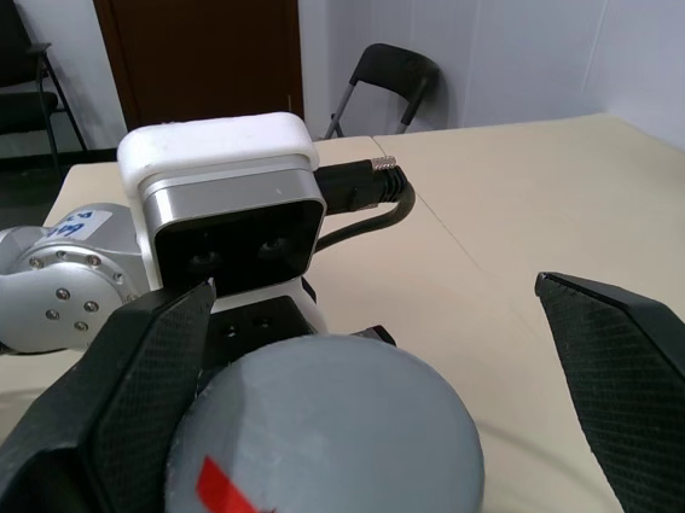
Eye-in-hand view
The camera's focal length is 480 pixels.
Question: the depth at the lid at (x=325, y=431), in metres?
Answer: 0.075 m from the camera.

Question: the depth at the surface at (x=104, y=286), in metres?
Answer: 0.196 m from the camera.

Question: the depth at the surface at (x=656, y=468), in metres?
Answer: 0.066 m from the camera.

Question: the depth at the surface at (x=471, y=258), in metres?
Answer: 0.451 m from the camera.

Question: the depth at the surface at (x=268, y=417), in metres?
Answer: 0.077 m from the camera.

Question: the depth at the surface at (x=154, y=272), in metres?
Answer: 0.120 m from the camera.

